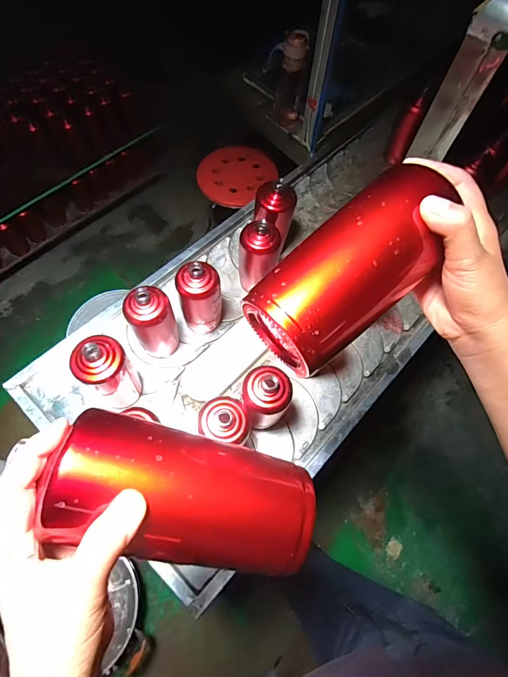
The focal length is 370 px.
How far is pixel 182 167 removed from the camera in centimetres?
194.6

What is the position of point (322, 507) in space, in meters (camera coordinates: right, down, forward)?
(0.244, 0.600, 1.306)

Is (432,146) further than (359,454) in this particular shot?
No

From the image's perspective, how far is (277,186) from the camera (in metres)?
0.732

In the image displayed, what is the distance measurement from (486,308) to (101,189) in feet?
6.235

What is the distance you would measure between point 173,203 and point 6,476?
2.006m

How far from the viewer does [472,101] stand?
75.6 centimetres

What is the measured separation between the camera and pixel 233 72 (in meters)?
1.709

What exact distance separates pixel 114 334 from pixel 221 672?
1042 millimetres

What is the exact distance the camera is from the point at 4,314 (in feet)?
5.126

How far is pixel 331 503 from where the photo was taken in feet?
4.321

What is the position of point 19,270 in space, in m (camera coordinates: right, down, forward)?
(-1.046, -0.300, 1.641)

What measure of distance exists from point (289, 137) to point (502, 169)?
0.602 m

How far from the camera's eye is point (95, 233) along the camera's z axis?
72.62 inches

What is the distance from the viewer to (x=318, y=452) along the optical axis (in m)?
0.700

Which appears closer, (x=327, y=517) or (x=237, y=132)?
(x=327, y=517)

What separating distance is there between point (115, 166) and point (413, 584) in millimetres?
2109

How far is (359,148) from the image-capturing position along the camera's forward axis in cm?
109.2

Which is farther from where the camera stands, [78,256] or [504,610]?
[78,256]

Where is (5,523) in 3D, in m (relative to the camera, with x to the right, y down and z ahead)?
(-0.142, 0.106, 0.210)

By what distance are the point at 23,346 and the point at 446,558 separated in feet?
5.962

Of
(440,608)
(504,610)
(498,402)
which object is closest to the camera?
(498,402)

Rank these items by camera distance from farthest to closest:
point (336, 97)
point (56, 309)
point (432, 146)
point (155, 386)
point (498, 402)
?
point (56, 309), point (336, 97), point (432, 146), point (155, 386), point (498, 402)
